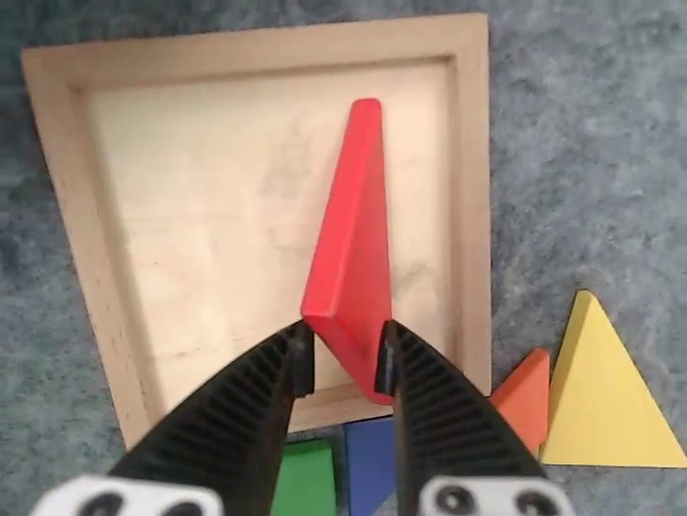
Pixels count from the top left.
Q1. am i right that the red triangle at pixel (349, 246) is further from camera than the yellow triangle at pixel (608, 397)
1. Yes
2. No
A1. 2.

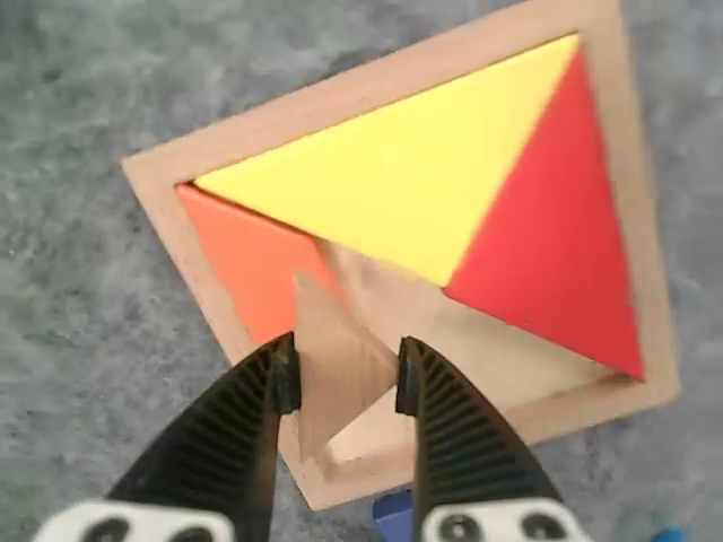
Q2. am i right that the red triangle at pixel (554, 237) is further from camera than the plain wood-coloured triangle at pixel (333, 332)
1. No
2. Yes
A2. 2.

